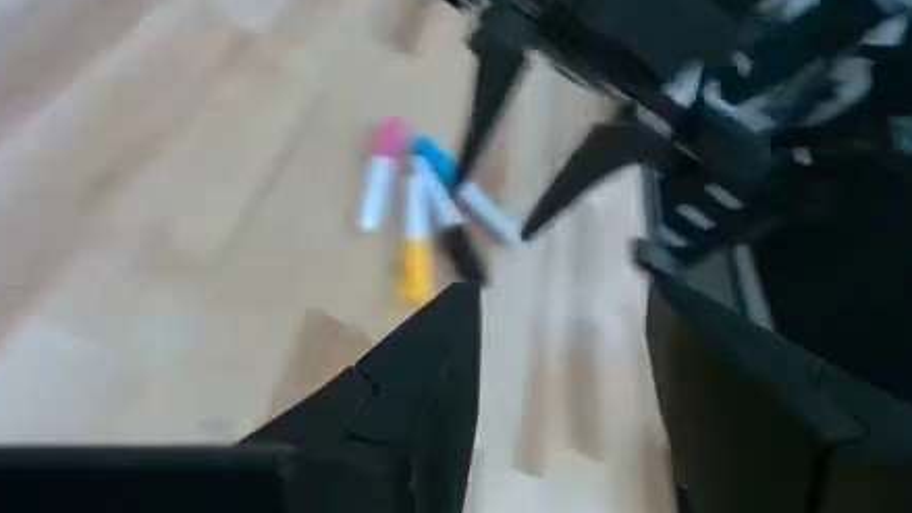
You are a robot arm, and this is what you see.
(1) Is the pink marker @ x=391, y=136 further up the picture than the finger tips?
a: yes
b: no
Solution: a
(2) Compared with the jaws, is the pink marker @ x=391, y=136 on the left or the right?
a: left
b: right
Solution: a
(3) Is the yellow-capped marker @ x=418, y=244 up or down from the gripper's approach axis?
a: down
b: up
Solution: a
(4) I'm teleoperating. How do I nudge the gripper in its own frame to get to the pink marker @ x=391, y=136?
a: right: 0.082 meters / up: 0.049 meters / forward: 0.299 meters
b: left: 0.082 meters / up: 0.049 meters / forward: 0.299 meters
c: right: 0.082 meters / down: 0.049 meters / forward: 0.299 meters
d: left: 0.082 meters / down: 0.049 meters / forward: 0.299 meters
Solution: d
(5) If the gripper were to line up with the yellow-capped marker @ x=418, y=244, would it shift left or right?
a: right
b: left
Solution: b
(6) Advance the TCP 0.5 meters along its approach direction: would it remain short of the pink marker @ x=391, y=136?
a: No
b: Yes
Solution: a
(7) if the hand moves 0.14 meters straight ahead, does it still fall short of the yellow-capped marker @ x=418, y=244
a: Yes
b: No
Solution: a
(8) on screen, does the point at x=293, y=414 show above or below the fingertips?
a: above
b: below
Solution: b
